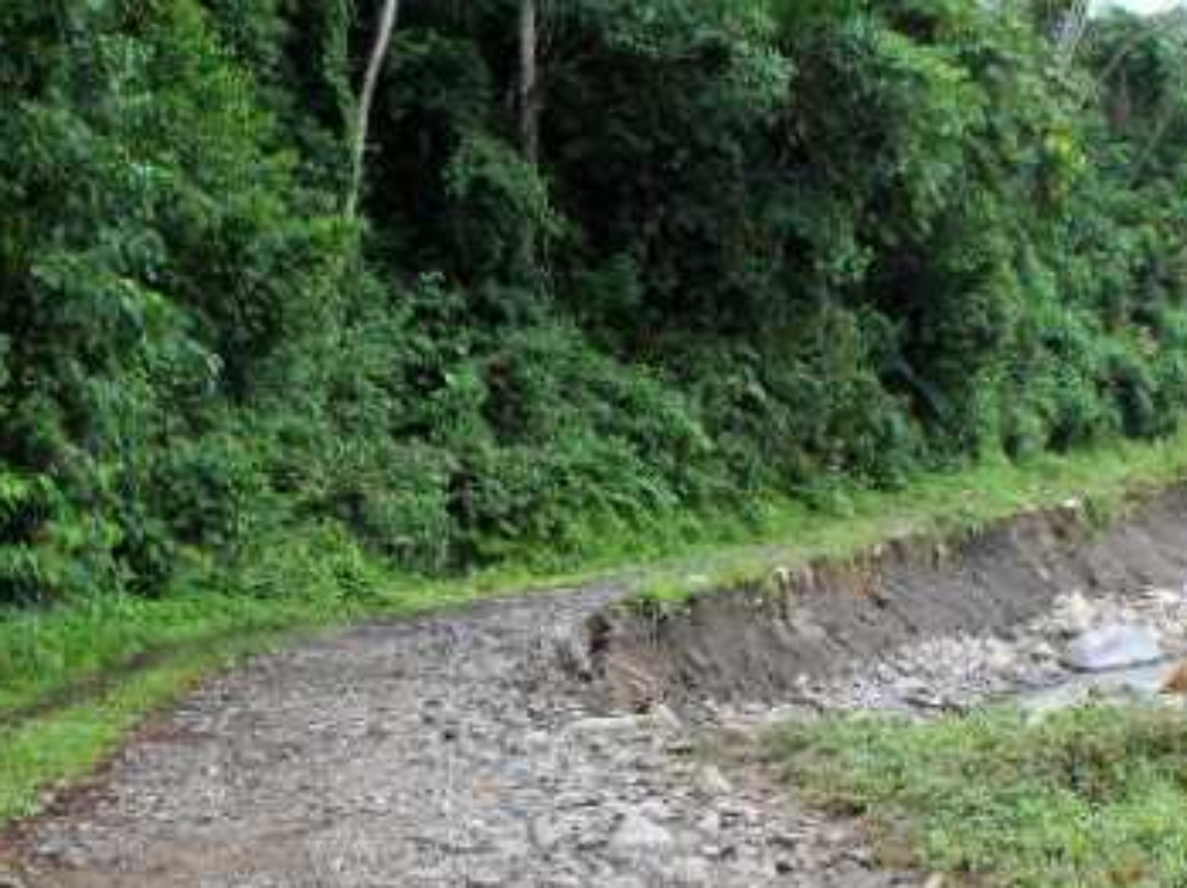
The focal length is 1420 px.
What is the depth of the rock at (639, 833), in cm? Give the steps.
Edge pixels: (606, 840), (672, 840)
True span ≈ 27.2 cm
Apparent span = 672 − 606 = 66 px
Depth = focal length × true span / apparent span = 1420 × 27.2 / 66 = 585.2 cm
